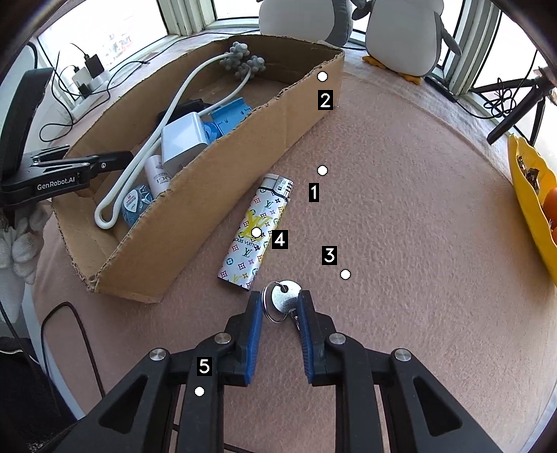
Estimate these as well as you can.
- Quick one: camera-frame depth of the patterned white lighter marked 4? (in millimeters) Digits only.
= 134
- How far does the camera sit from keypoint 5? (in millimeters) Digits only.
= 50
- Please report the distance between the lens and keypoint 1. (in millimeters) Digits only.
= 159
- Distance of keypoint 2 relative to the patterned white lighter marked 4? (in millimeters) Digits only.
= 125
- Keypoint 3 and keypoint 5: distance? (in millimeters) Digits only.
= 108
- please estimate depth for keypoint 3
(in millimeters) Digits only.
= 132
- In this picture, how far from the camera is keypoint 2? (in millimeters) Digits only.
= 121
